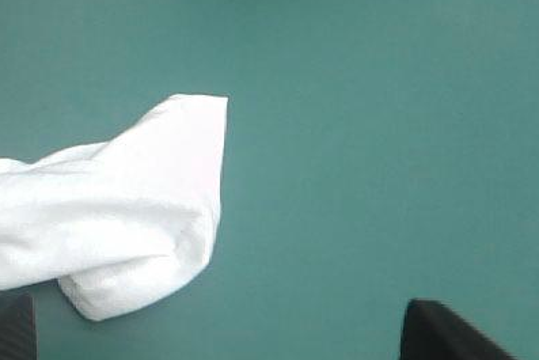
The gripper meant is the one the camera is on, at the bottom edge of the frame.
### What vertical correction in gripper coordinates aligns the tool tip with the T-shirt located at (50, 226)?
Go 2.5 inches down.

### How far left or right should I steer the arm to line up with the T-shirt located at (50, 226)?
My estimate is 3.1 inches to the left.

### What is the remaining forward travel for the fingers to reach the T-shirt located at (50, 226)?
Approx. 7.1 inches.

